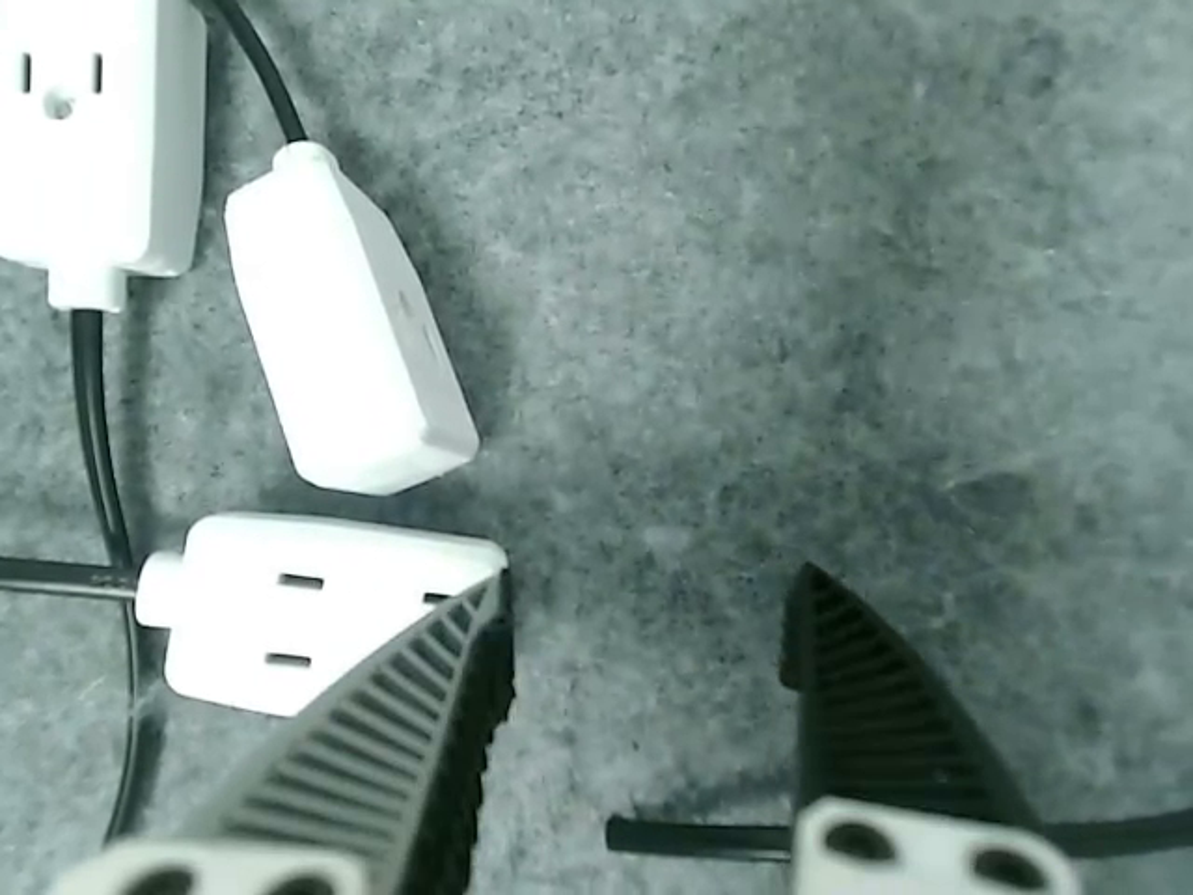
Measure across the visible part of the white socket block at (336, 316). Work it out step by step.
Physical size ≈ 5.5 cm
Edge pixels: (277, 155), (400, 489)
Size in pixels = √((400 - 277)² + (489 - 155)²) = 356 px
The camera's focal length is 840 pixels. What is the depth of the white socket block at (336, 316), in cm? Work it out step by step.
Distance from the camera = focal length × physical size / size in pixels = 840 × 5.5 / 356 = 13.0 cm
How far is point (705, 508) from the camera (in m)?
0.15
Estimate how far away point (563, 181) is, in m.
0.15
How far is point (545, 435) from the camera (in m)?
0.15
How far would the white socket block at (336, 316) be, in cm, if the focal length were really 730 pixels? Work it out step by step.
Distance from the camera = focal length × physical size / size in pixels = 730 × 5.5 / 356 = 11.3 cm
